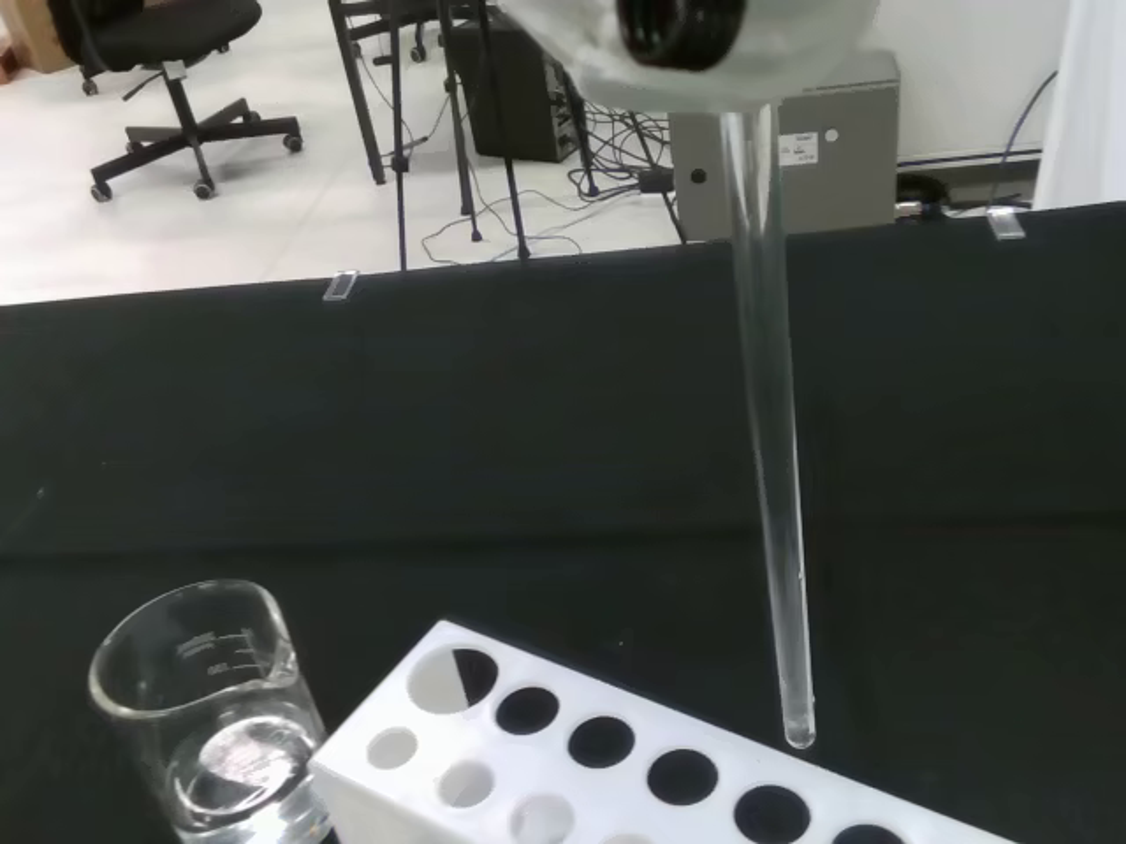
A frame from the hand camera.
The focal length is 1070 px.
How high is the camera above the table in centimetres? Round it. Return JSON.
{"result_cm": 36}
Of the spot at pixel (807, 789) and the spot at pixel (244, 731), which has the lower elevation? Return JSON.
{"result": "spot at pixel (244, 731)"}
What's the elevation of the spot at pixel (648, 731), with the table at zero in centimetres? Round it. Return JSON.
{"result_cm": 9}
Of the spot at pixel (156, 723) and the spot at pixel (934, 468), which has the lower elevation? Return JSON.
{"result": "spot at pixel (934, 468)"}
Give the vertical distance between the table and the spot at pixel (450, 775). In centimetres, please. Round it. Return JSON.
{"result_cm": 9}
